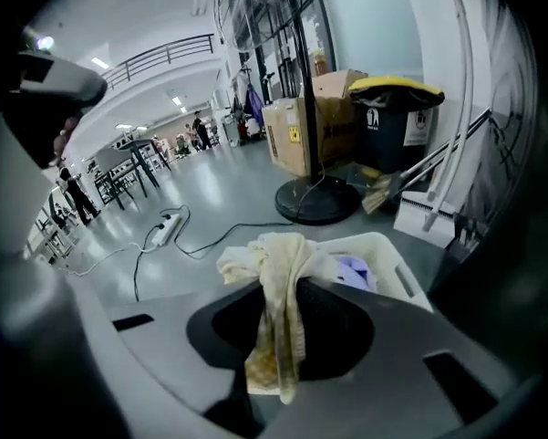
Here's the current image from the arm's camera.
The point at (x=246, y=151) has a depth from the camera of 2007mm.
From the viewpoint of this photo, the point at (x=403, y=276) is 199mm away.
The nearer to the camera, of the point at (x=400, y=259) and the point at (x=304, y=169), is the point at (x=400, y=259).
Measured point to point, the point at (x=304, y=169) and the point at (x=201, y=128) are 4508mm apart.
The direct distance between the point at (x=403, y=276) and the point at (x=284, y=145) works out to 920mm.
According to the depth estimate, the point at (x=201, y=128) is 3584mm from the camera.
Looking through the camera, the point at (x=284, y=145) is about 855mm away.
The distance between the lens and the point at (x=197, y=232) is 660mm.
